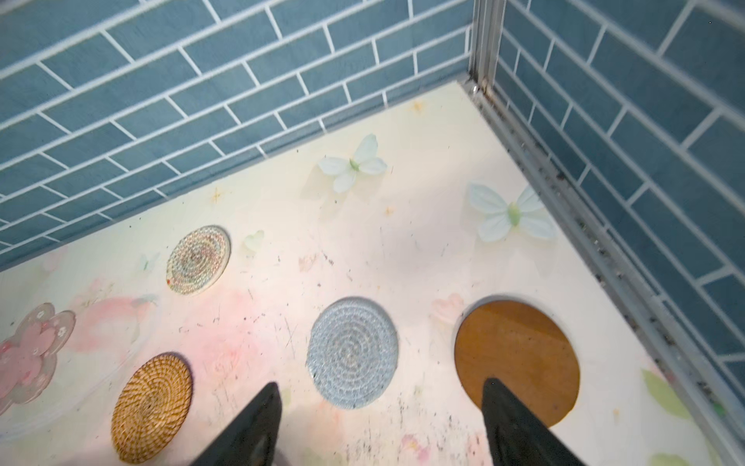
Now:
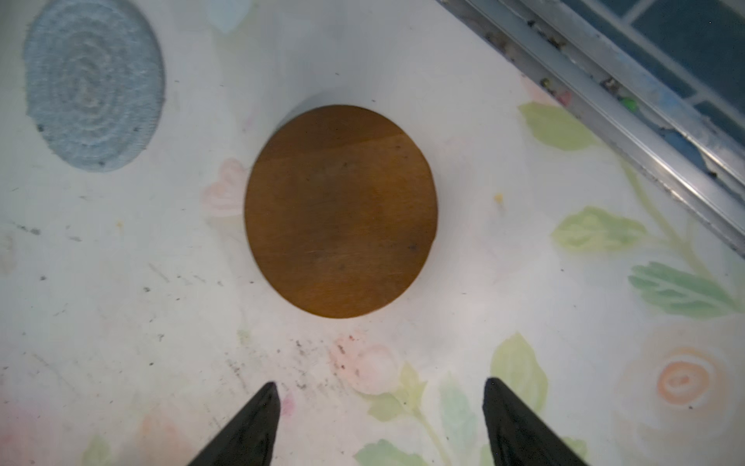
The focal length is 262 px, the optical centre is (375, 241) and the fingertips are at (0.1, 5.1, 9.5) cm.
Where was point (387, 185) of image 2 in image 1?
[551, 363]
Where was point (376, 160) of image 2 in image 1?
[549, 347]
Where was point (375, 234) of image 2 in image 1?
[533, 385]
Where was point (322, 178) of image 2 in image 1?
[513, 336]
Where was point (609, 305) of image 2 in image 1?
out of view
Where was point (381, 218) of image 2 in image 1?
[541, 379]
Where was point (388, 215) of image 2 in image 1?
[545, 379]
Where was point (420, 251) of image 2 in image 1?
[559, 412]
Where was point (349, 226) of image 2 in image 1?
[519, 371]
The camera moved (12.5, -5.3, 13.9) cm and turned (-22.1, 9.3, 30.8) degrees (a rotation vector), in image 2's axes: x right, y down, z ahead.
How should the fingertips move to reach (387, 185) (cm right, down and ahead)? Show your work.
In image 1: (551, 363)
Lens distortion: small
With the camera's turn undone = (551, 363) rotated by (22.1, -9.3, -30.8) degrees = (499, 172)
Parallax in x = 499 − 387 = 112 px
Pixels from centre = 499 − 375 = 124 px
Depth = (focal length × move right − pixels from centre × move ahead) / parallax = (262 × 12.5 − 124 × 13.9) / 112 = (3275 − 1723.6) / 112 = 1551.4 / 112 = 13.9 cm
Right of the camera ≈ 0.6 cm
Down from the camera ≈ -2.8 cm
Offset = (right, down, depth) − fingertips = (0.6, -2.8, 13.9) − (0.1, 5.1, 9.5) = (0.5, -7.9, 4.4) cm
Is that point where the fingertips would close? no
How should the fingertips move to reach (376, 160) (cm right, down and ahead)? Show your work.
In image 1: (549, 347)
Lens distortion: small
With the camera's turn undone = (549, 347) rotated by (22.1, -9.3, -30.8) degrees = (494, 160)
Parallax in x = 494 − 376 = 118 px
Pixels from centre = 494 − 375 = 119 px
Depth = (focal length × move right − pixels from centre × move ahead) / parallax = (262 × 12.5 − 119 × 13.9) / 118 = (3275 − 1654.1) / 118 = 1620.9 / 118 = 13.7 cm
Right of the camera ≈ 0.1 cm
Down from the camera ≈ -4.0 cm
Offset = (right, down, depth) − fingertips = (0.1, -4.0, 13.7) − (0.1, 5.1, 9.5) = (0.0, -9.1, 4.2) cm
Is that point where the fingertips would close? no
